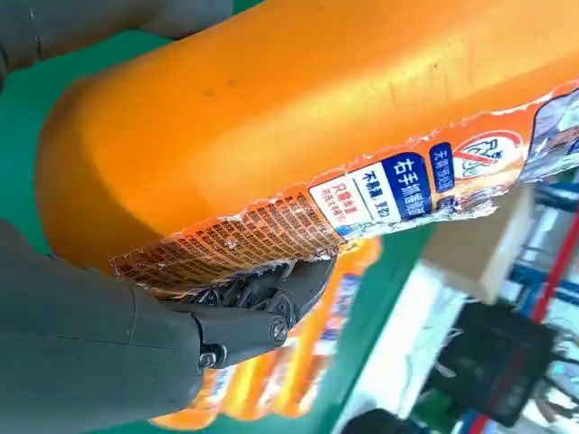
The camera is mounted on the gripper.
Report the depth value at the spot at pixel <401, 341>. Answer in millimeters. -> ~809 millimeters.
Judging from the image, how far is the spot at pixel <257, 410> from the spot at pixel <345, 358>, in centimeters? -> ~29.2 centimeters.
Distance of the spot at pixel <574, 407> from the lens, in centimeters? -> ~315.5 centimeters.
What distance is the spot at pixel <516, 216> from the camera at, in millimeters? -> ~730 millimeters.
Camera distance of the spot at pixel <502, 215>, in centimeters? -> ~72.5 centimeters.
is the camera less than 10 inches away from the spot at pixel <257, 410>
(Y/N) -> N.
